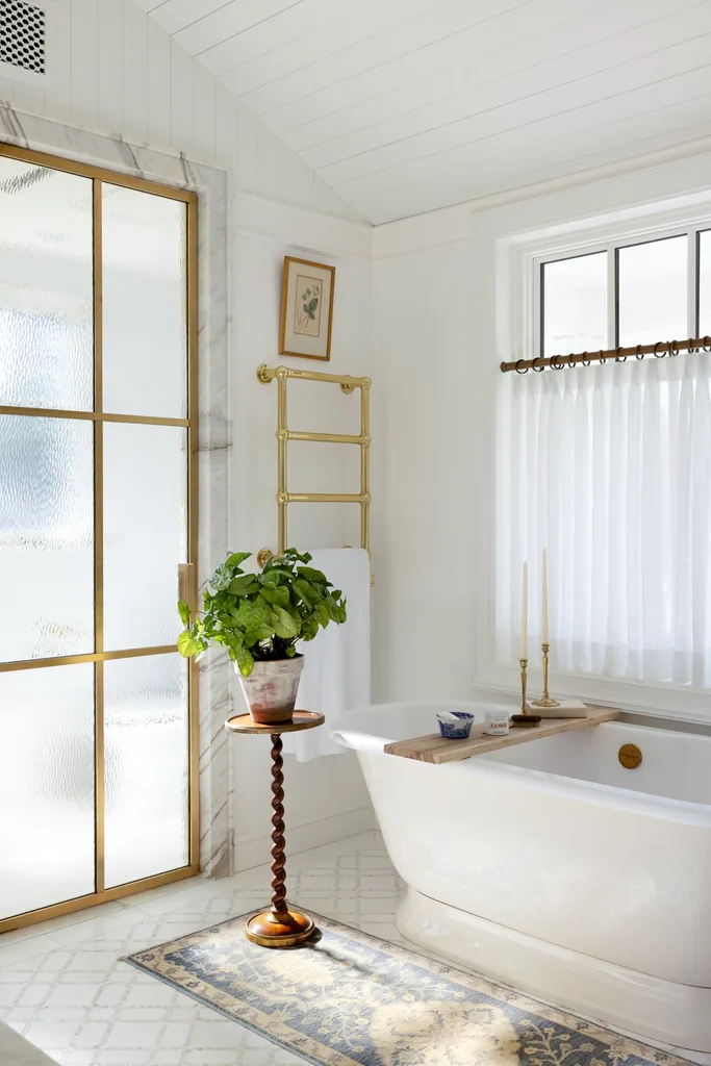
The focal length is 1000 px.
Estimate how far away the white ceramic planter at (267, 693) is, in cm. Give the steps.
Opposite edges: (271, 660), (271, 724)
Real size ≈ 18.5 cm
Size in pixels = 724 − 660 = 64 px
Distance from the camera = focal length × real size ÷ size in pixels = 1000 × 18.5 ÷ 64 = 289.1 cm
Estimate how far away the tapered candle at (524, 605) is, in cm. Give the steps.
Opposite edges: (524, 562), (524, 660)
Real size ≈ 31.5 cm
Size in pixels = 660 − 562 = 98 px
Distance from the camera = focal length × real size ÷ size in pixels = 1000 × 31.5 ÷ 98 = 321.4 cm
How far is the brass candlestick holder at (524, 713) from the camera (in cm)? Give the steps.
Opposite edges: (526, 658), (526, 727)
Real size ≈ 21.7 cm
Size in pixels = 727 − 658 = 69 px
Distance from the camera = focal length × real size ÷ size in pixels = 1000 × 21.7 ÷ 69 = 314.5 cm
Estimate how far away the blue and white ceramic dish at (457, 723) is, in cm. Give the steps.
Opposite edges: (437, 720), (474, 720)
Real size ≈ 10.8 cm
Size in pixels = 474 − 437 = 37 px
Distance from the camera = focal length × real size ÷ size in pixels = 1000 × 10.8 ÷ 37 = 291.9 cm
